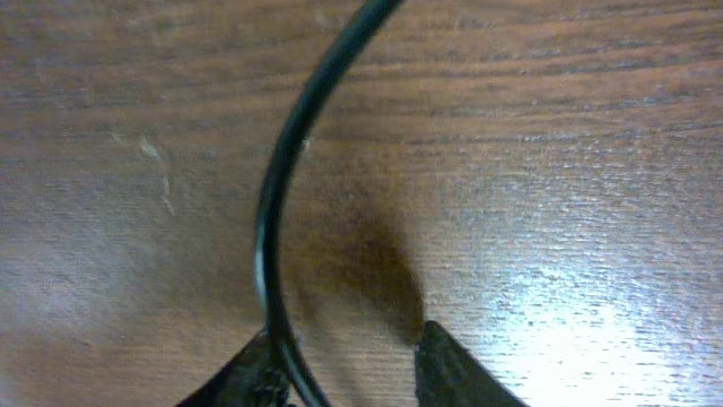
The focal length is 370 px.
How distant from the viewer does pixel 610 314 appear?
98 mm

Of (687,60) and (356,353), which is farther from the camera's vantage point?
(356,353)

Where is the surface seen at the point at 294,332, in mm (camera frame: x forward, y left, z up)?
(110, 19, -39)

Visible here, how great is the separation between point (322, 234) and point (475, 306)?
47mm

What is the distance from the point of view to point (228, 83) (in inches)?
3.72

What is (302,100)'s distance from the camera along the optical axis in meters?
0.094

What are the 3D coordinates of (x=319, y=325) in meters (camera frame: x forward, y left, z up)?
(0.109, 0.012, -0.036)

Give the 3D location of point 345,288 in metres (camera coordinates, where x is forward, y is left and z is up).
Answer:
(0.105, 0.004, -0.025)

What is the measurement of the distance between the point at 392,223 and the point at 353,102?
0.033 meters

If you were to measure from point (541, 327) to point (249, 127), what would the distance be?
9.7 cm

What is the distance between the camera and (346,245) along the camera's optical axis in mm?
102

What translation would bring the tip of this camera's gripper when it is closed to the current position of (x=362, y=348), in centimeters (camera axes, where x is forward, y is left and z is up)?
(1.4, -0.1, -0.9)

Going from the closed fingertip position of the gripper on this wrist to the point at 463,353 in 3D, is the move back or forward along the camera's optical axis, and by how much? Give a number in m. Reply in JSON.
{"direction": "back", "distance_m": 0.021}

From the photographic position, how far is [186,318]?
113 millimetres

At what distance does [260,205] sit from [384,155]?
0.037 metres

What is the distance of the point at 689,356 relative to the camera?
9.9cm

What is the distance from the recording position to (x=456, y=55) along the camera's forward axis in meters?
0.087

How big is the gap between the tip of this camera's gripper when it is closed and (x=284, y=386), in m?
0.021

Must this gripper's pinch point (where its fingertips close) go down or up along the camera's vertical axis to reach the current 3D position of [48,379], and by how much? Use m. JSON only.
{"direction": "down", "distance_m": 0.026}

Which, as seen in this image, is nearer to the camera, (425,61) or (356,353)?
(425,61)

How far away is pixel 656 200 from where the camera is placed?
9.0 cm

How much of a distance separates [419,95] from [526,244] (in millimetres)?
48

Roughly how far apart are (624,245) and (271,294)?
0.316 ft

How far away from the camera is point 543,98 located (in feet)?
0.287
